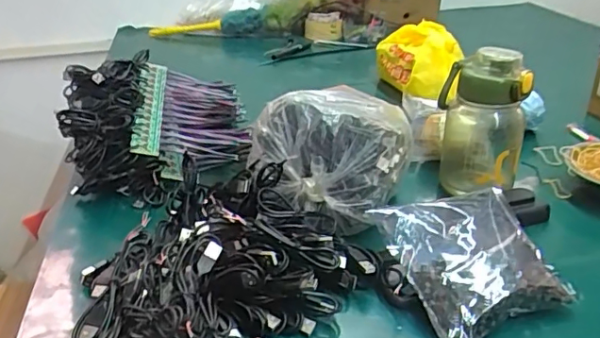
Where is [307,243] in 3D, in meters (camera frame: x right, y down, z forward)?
(0.006, 0.067, 0.484)

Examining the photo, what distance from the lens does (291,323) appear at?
1.435 ft

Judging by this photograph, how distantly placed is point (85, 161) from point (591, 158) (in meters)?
0.59

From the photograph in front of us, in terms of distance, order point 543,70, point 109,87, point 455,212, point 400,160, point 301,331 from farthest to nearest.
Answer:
point 543,70
point 109,87
point 400,160
point 455,212
point 301,331

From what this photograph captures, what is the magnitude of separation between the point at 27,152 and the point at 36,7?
37.8 centimetres

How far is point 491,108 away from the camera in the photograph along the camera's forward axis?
1.902ft

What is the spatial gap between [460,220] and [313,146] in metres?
0.16

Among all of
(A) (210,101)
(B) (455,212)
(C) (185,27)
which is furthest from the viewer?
(C) (185,27)

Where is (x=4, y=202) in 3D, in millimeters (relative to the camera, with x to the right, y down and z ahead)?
(-824, 93, 1486)

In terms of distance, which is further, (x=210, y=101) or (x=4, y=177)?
(x=4, y=177)

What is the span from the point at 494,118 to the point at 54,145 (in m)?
1.18

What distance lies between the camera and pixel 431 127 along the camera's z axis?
0.69 meters

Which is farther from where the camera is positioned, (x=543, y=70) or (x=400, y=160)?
(x=543, y=70)

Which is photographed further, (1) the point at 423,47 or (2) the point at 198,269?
(1) the point at 423,47

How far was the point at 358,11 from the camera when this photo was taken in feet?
3.95

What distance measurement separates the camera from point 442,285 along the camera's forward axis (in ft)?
1.47

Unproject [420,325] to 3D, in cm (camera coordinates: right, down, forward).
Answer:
(10.1, 13.1, 44.9)

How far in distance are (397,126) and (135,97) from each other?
0.33 meters

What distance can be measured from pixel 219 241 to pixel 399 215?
166mm

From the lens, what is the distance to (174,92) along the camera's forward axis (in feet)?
2.44

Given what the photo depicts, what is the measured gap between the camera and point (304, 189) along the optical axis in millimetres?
530

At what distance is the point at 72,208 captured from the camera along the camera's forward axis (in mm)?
632

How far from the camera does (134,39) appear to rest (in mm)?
1368
